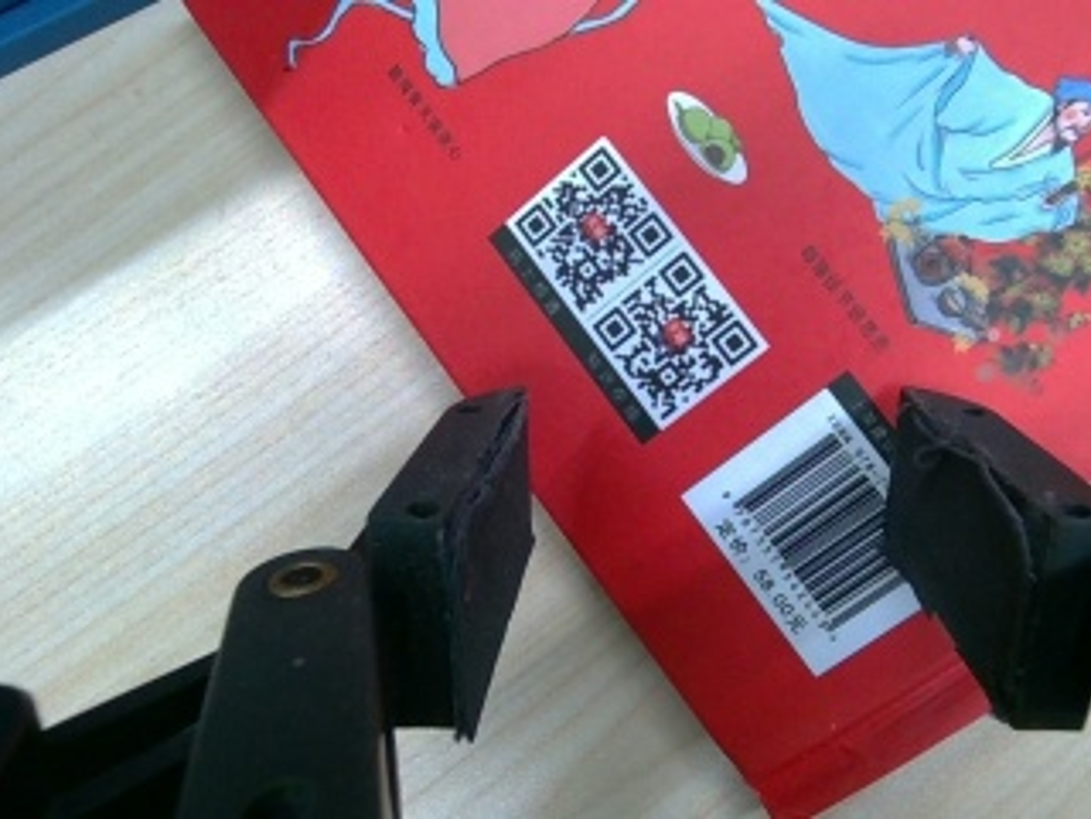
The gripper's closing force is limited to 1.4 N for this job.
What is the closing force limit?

The closing force is limited to 1.4 N.

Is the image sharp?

No, it is somewhat soft and grainy, so the small print is hard to read.

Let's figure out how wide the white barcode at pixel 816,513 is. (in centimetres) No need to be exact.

3 centimeters wide.

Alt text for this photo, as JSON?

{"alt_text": "A black gripper over a red illustrated book with QR codes and a barcode, lying on a pale wood-grain surface."}

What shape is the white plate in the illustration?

An elongated oval

